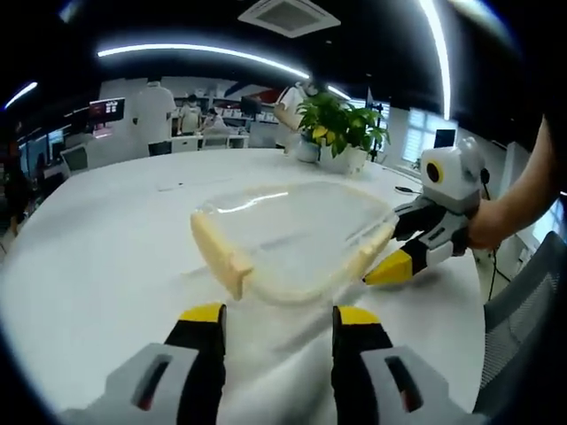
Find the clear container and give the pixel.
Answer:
[296,237]

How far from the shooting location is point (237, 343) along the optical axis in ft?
0.347

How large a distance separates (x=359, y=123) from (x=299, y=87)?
142.3cm

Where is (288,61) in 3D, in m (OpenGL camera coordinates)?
(0.171, 3.751, -3.265)

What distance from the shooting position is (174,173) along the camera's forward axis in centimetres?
47.1

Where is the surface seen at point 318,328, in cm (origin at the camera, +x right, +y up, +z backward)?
(2.9, -8.5, -12.5)

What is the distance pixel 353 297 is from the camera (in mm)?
157

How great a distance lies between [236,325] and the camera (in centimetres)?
11.9

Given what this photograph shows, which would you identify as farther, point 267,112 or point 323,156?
point 267,112

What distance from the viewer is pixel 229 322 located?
0.119m

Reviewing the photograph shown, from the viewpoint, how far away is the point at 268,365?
95mm

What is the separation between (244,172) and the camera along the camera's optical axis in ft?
1.737

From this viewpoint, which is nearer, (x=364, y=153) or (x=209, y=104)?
(x=364, y=153)

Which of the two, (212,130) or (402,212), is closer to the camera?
(402,212)

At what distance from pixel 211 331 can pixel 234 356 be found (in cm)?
4.5

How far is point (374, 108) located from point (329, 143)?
1.901m

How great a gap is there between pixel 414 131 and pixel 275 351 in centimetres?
606.4

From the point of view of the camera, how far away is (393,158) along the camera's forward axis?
463.0cm
